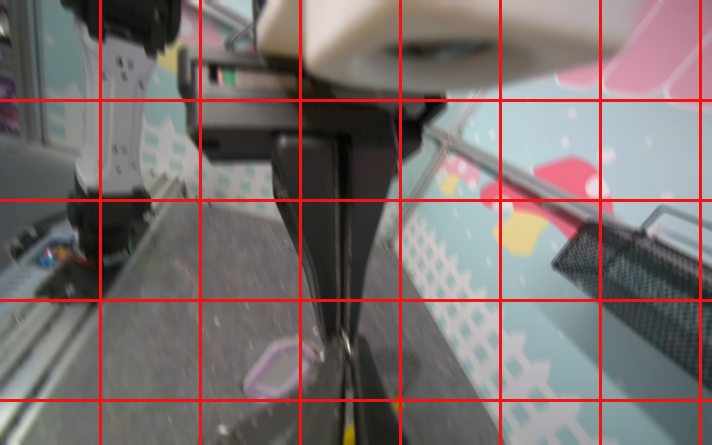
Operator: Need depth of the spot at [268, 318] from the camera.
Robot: Approx. 47.7 centimeters
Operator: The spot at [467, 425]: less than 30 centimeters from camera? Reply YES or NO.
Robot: NO
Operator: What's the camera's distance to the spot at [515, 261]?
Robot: Approx. 59.5 centimeters
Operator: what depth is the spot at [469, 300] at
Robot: Approx. 67.0 centimeters
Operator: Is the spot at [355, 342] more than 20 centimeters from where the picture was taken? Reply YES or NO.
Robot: NO
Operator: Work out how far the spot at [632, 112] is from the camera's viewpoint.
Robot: Approx. 47.9 centimeters
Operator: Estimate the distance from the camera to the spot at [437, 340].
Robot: Approx. 64.0 centimeters
